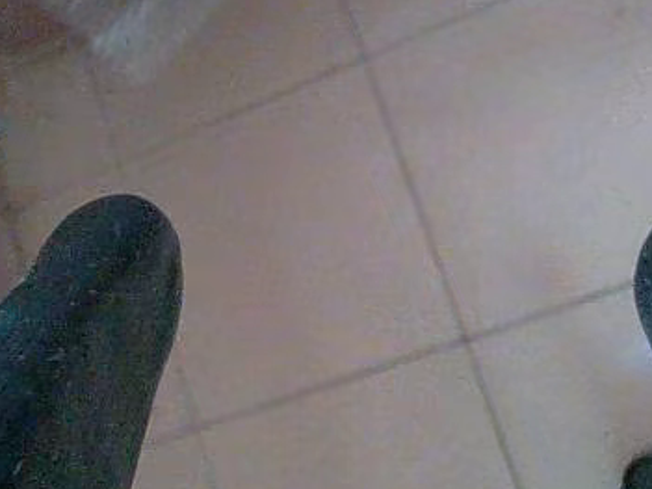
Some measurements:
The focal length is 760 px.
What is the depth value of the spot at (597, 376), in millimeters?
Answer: 663 millimeters.
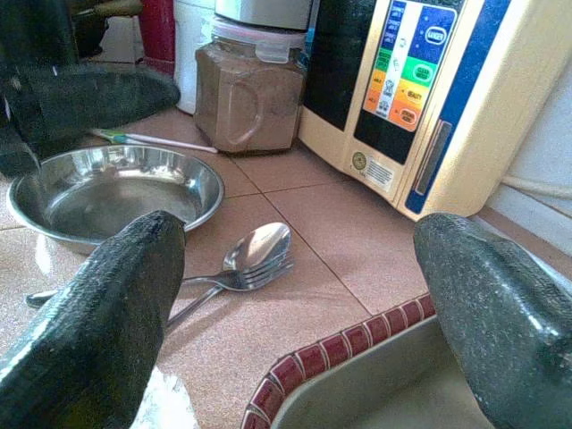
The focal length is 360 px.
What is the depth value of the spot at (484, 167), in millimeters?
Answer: 323 millimeters.
